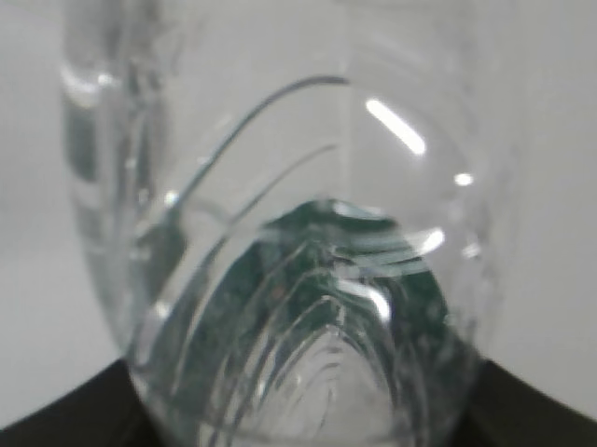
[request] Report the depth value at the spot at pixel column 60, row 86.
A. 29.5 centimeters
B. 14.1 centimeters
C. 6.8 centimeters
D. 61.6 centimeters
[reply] A. 29.5 centimeters
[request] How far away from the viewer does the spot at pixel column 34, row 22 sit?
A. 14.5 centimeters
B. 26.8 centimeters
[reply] B. 26.8 centimeters
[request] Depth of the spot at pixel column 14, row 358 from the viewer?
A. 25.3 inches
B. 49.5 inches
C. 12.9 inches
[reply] C. 12.9 inches
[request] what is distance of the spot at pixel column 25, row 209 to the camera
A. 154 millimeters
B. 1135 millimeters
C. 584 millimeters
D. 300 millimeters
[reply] D. 300 millimeters
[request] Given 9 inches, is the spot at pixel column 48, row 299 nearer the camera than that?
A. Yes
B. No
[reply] B. No
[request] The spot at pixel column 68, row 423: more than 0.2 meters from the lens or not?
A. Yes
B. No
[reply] B. No
